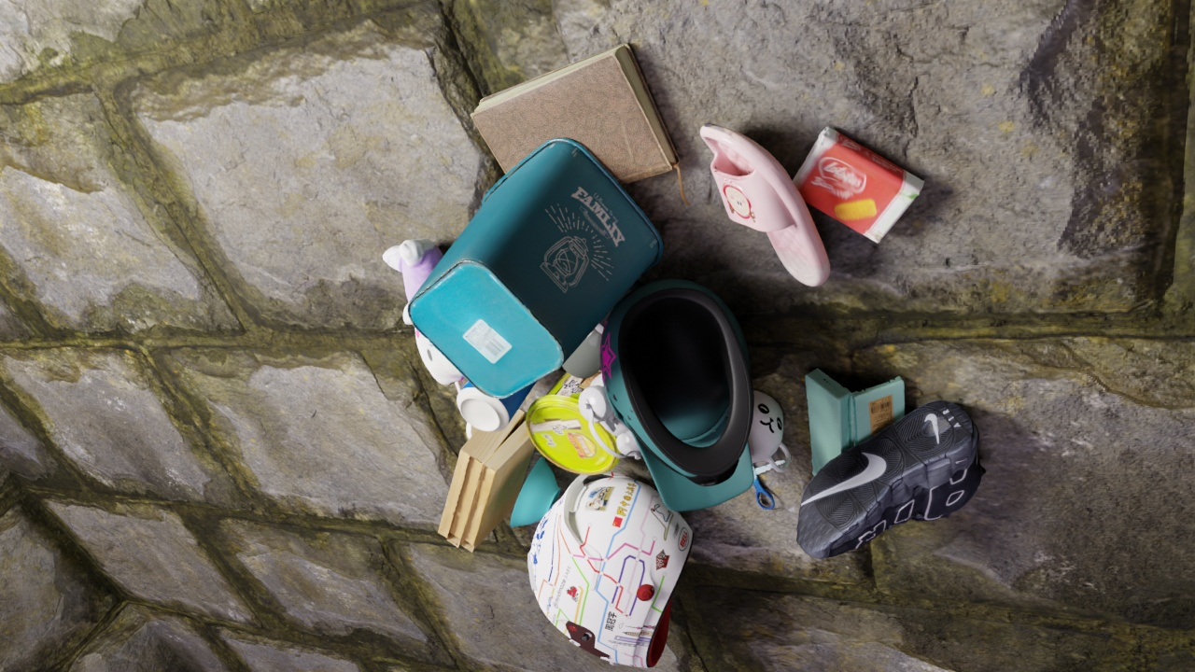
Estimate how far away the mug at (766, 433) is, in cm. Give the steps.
Endpoints: (759, 391), (773, 471)
Real size ≈ 10.8 cm
Size in the image = √((773 − 759)² + (471 − 391)²) = 81 px
Focal length ≈ 860 px
Depth = focal length × real size / size in the image = 860 × 10.8 / 81 = 114.7 cm
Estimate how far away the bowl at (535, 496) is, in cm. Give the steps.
Endpoints: (544, 457), (511, 527)
Real size ≈ 12.2 cm
Size in the image = √((544 − 511)² + (527 − 457)²) = 77 px
Depth = focal length × real size / size in the image = 860 × 12.2 / 77 = 136.3 cm
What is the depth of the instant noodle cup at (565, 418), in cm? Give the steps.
Endpoints: (563, 374), (609, 471)
Real size ≈ 15.3 cm
Size in the image = √((609 − 563)² + (471 − 374)²) = 107 px
Depth = focal length × real size / size in the image = 860 × 15.3 / 107 = 123.0 cm
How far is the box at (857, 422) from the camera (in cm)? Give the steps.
Endpoints: (815, 369), (815, 474)
Real size ≈ 13.3 cm
Size in the image = 474 − 369 = 105 px
Depth = focal length × real size / size in the image = 860 × 13.3 / 105 = 108.9 cm
